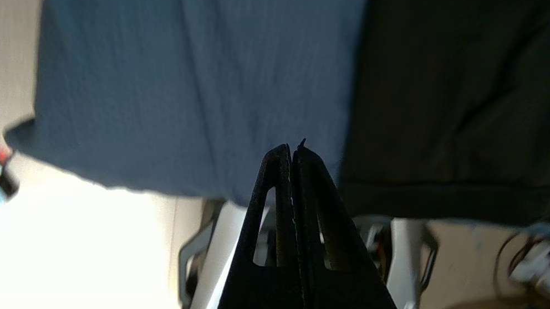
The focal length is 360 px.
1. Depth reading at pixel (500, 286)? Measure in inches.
45.0
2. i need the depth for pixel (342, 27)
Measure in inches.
10.6
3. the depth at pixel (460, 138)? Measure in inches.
12.2
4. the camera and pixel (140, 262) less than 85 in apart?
Yes
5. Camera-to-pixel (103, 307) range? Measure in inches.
38.2
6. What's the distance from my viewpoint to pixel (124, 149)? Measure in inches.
11.6
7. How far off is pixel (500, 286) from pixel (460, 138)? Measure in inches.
43.0
